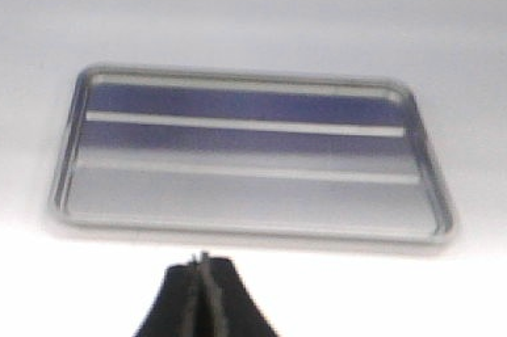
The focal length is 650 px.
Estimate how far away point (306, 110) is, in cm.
44.9
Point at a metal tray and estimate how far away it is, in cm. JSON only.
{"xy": [188, 151], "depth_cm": 41.4}
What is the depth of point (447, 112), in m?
0.46
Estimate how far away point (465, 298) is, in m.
0.35
